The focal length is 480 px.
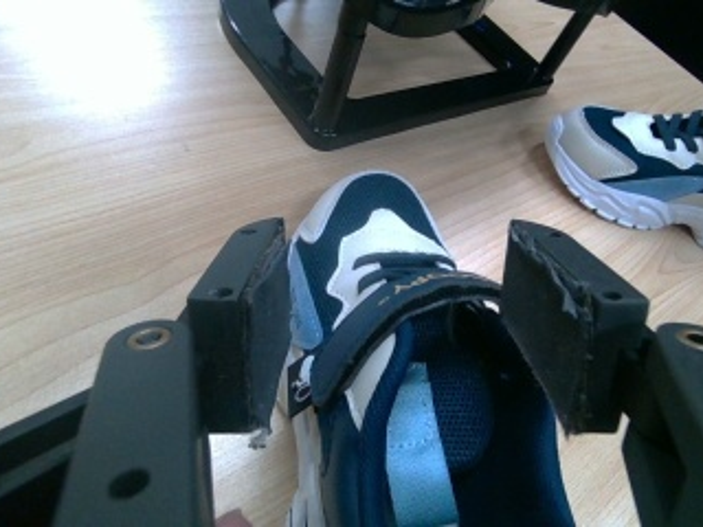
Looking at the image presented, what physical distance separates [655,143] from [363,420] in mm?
316

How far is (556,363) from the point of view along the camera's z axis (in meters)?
0.088

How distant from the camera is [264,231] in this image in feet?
0.338

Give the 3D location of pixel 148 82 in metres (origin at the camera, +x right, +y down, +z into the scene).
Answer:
(-0.126, -0.113, 0.299)

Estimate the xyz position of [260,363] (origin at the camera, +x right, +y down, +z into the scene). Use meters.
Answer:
(-0.016, 0.018, 0.086)

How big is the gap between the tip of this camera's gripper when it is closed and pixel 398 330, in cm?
3.7

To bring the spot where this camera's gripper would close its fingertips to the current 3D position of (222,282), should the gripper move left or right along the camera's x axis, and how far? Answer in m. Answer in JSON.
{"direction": "left", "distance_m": 0.035}

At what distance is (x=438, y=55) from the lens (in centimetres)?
41.9

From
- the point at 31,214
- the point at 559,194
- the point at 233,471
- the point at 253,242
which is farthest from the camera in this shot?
the point at 559,194

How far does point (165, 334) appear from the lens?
75 mm

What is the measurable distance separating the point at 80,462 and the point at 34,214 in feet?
0.713

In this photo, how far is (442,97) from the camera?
0.363 metres

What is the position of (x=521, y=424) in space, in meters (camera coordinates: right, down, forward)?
(0.055, 0.052, 0.152)

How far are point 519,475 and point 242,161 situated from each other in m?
0.220

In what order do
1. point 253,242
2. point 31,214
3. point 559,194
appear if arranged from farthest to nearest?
point 559,194 → point 31,214 → point 253,242

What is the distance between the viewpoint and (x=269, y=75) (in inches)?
12.54

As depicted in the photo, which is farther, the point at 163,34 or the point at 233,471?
the point at 163,34

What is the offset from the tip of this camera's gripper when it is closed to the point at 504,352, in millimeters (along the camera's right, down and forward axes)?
(39, 29, 51)

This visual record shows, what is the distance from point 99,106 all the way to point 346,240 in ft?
0.579

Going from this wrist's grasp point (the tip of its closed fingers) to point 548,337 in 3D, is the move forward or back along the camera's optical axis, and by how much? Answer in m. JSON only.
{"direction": "back", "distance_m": 0.020}

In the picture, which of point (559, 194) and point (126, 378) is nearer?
point (126, 378)

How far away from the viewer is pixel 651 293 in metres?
0.322

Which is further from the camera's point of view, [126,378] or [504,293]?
[504,293]

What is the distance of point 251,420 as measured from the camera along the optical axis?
0.273ft

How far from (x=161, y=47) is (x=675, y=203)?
0.380 m

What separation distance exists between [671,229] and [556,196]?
0.106m

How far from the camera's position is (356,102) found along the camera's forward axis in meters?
0.327
